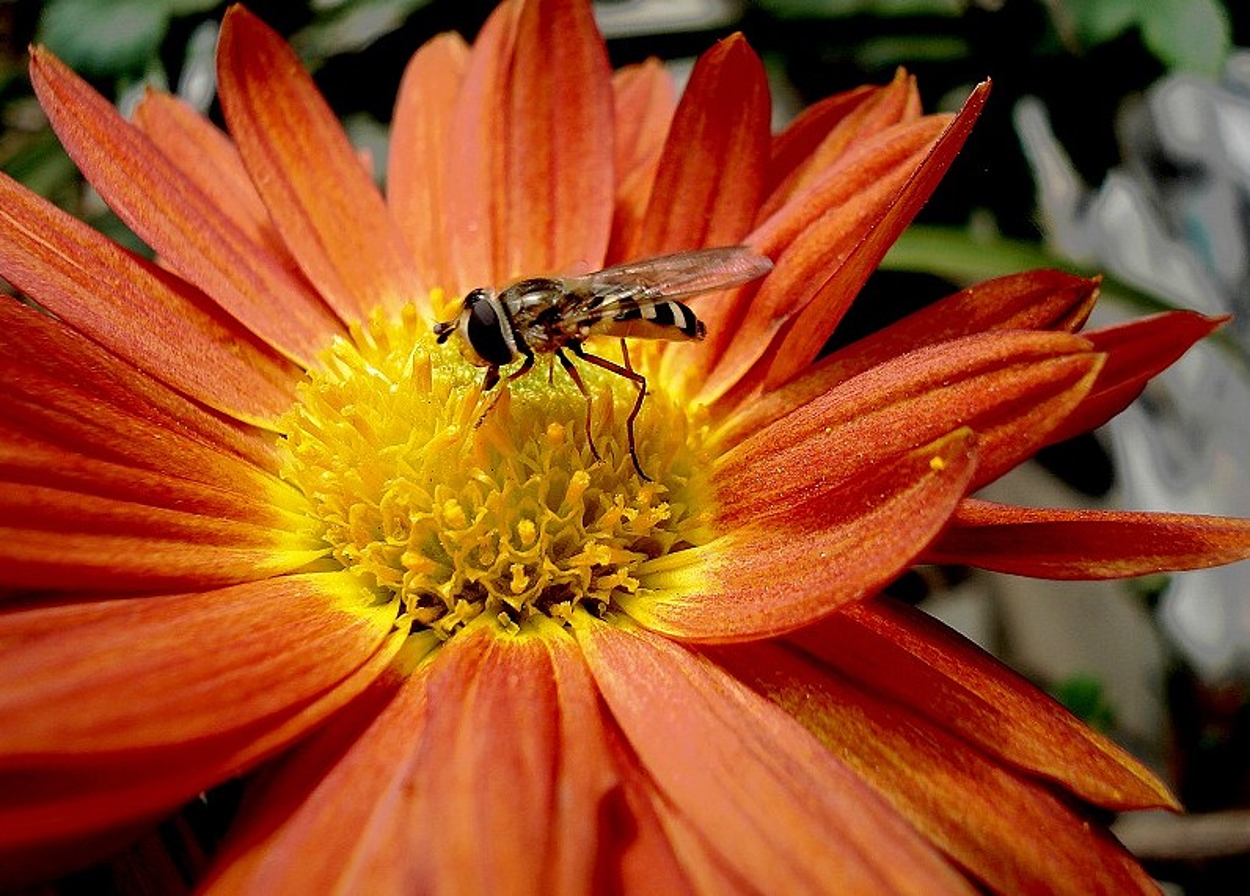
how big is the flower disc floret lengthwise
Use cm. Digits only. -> 1.5
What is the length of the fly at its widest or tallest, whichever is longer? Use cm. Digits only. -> 1.2
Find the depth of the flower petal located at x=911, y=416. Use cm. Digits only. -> 5.5
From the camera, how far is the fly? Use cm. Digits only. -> 6.1
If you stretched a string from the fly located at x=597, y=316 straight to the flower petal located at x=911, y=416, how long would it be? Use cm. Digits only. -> 1.2
